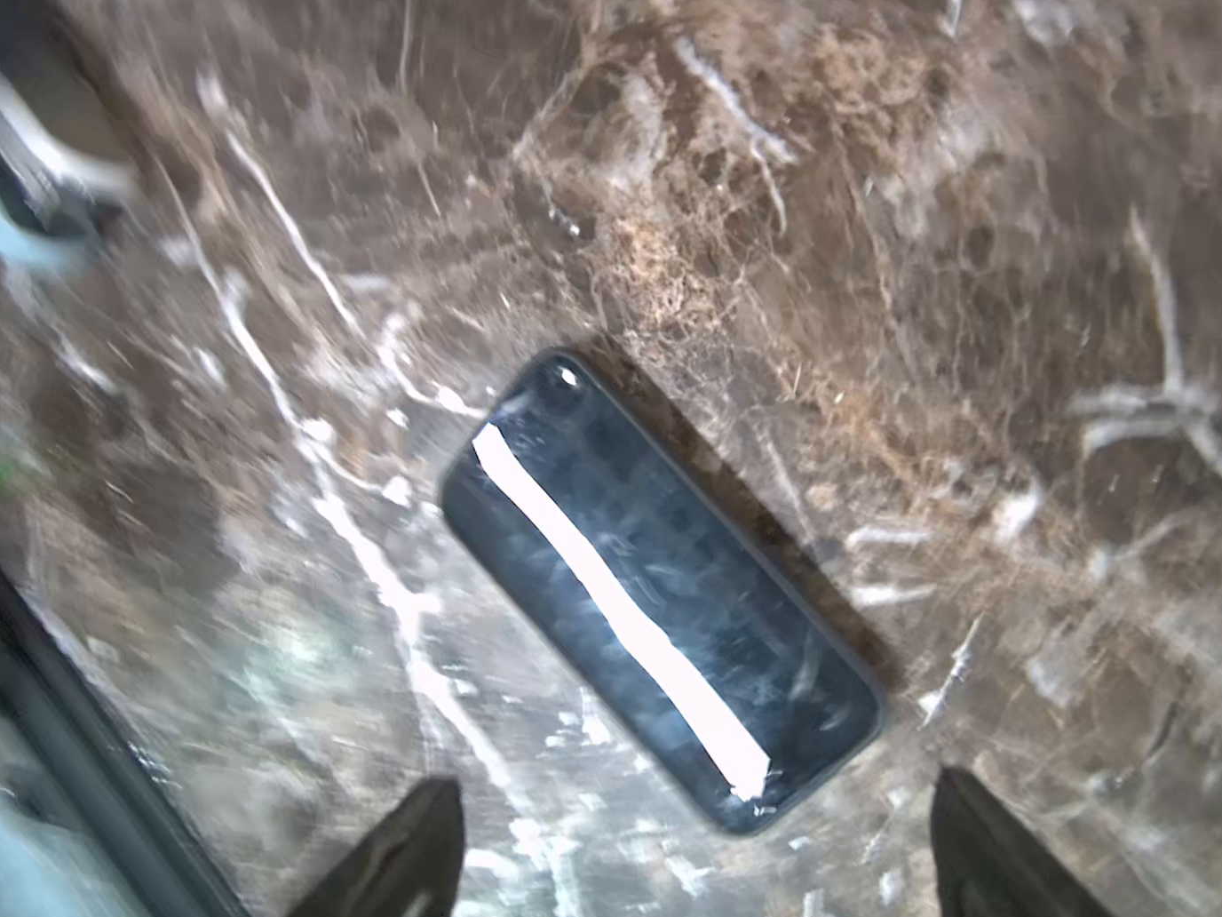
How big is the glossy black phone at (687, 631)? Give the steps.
Actual size: about 14.9 cm
Edge pixels: (490, 414), (822, 780)
Apparent size = sqrt((822 - 490)^2 + (780 - 414)^2) = 494 px
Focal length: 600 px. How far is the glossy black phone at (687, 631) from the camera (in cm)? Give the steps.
Depth = focal length * actual size / apparent size = 600 * 14.9 / 494 = 18.1 cm
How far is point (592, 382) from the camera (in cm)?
18.4
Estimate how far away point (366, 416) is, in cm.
21.7
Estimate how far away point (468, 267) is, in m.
0.20
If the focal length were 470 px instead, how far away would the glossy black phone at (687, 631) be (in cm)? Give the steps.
Depth = focal length * actual size / apparent size = 470 * 14.9 / 494 = 14.2 cm
